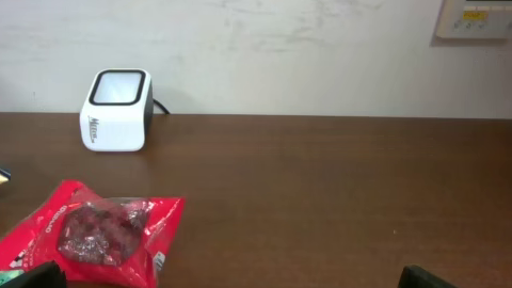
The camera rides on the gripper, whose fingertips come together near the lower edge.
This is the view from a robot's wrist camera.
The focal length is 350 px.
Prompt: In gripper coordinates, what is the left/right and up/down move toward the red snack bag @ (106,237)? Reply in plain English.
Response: To line the gripper up with the red snack bag @ (106,237) in its own frame, it should move 10.4 centimeters to the left and 11.2 centimeters down.

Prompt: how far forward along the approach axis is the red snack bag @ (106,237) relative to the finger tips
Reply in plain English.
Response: 16.1 centimeters from the fingertips.

